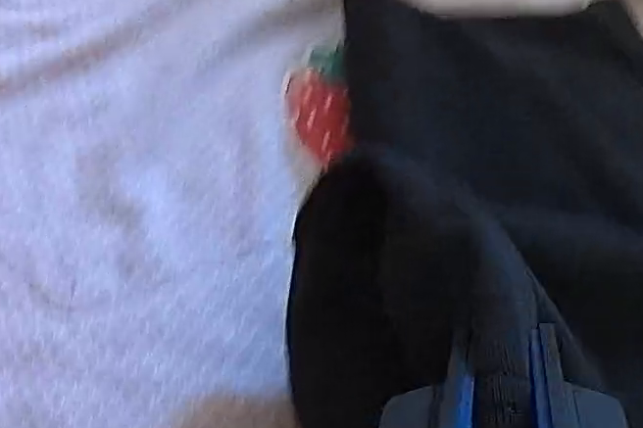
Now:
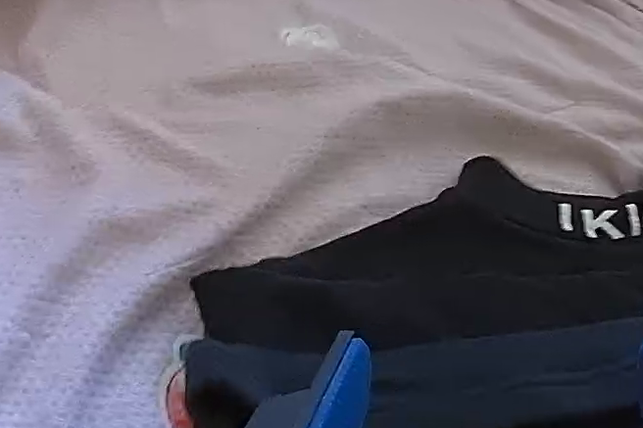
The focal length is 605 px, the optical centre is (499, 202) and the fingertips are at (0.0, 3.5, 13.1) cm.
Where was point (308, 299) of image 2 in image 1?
[447, 42]
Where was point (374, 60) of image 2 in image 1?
out of view
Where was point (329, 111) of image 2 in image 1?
out of view
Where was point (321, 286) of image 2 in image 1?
[463, 37]
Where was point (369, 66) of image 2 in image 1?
out of view
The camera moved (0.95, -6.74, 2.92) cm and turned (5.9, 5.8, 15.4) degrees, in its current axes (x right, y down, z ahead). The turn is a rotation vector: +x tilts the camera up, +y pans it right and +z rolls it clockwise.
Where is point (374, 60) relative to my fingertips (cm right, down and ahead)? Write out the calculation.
In image 1: out of view, so can't triangulate
Depth ≈ 32.5 cm
Right of the camera ≈ -6.9 cm
Down from the camera ≈ -7.9 cm
From the fingertips = (right, down, depth) - fingertips = (-6.9, -7.9, 32.5) - (0.0, 3.5, 13.1) = (-6.9, -11.4, 19.4) cm
Is that point where the fingertips would close? no
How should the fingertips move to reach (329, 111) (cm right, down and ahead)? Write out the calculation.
In image 1: out of view, so can't triangulate
Depth ≈ 28.7 cm
Right of the camera ≈ -8.4 cm
Down from the camera ≈ -4.5 cm
From the fingertips = (right, down, depth) - fingertips = (-8.4, -4.5, 28.7) - (0.0, 3.5, 13.1) = (-8.4, -8.0, 15.6) cm
Is that point where the fingertips would close? no
